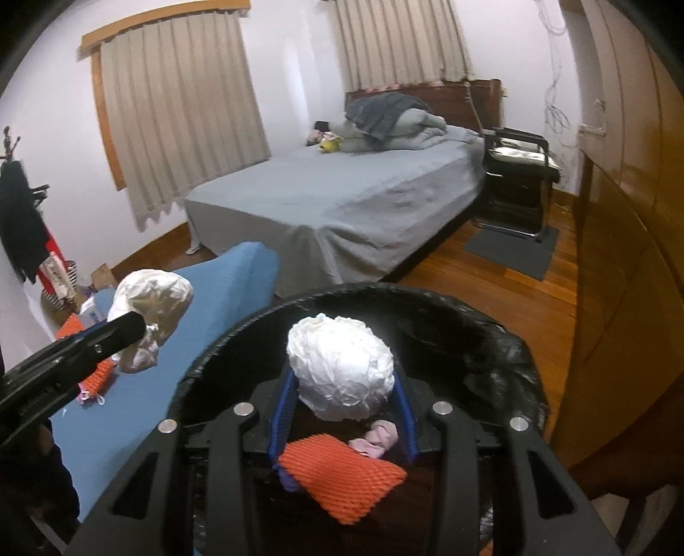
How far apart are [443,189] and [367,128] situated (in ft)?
2.116

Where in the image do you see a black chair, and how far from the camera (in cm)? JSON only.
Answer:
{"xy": [517, 170], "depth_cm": 110.2}

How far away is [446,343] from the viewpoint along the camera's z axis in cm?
26.6

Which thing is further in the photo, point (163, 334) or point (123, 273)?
point (123, 273)

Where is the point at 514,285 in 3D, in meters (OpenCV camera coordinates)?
(0.784, -0.031, 1.020)

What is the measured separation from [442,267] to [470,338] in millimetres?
1042

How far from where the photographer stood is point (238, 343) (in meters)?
0.293

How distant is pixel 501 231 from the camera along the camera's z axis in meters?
1.388

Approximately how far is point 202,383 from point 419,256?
3.956ft

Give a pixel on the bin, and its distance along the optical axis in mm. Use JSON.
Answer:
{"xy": [491, 342], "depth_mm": 212}

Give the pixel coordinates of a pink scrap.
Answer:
[378,438]

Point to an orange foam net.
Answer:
[342,475]

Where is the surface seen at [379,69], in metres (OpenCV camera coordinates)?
(0.383, -2.291, 1.975)

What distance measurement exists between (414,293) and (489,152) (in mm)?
1447

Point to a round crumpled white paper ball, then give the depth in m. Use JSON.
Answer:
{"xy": [342, 367], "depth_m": 0.099}

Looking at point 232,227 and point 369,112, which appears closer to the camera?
point 232,227

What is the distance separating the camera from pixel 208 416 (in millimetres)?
232

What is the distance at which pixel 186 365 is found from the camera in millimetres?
283

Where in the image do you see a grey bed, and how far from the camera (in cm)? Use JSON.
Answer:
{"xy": [342, 200], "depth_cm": 80.9}

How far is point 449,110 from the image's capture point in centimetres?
183.0

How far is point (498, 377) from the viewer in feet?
0.607

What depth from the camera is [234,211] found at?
1.087m
